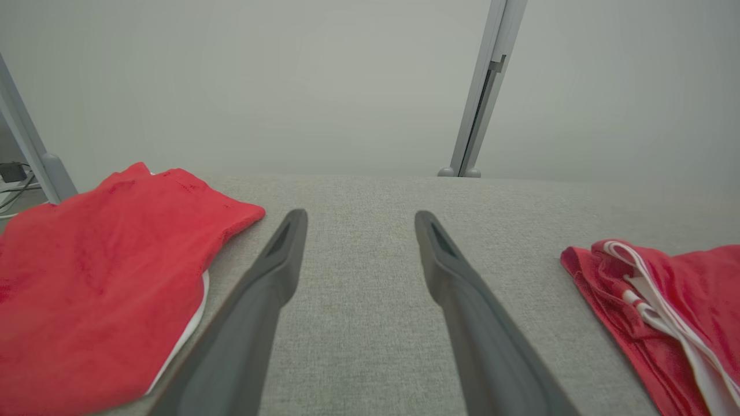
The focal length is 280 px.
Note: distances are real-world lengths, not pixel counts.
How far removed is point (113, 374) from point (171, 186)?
0.17 m

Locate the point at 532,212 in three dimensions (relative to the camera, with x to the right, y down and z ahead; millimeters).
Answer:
(185, 14, 319)

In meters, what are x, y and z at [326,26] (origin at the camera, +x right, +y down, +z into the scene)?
(-0.078, -0.327, 0.525)

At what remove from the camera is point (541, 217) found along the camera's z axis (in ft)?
1.02

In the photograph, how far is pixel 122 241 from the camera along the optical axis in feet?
0.69

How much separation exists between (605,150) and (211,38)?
0.92 m

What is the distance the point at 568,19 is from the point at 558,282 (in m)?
0.57

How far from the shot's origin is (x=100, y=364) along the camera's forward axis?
0.457 feet

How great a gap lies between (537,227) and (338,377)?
0.808 ft

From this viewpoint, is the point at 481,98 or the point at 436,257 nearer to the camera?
the point at 436,257

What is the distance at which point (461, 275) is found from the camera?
0.08m

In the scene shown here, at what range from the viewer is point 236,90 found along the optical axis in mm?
577

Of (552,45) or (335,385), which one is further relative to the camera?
(552,45)

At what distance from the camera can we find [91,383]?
0.13m

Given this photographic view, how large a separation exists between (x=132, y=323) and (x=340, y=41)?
0.54 meters

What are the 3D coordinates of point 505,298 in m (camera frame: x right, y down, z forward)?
(0.102, 0.074, 0.210)

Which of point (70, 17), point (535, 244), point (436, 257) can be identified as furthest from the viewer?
point (70, 17)

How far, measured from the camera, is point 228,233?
22.8cm

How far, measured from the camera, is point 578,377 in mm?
165

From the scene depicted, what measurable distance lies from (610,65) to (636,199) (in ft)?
1.25

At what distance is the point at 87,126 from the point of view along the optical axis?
599 millimetres

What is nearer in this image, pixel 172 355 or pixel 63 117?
pixel 172 355

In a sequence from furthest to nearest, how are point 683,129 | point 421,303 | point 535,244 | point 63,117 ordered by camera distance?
point 683,129
point 63,117
point 535,244
point 421,303
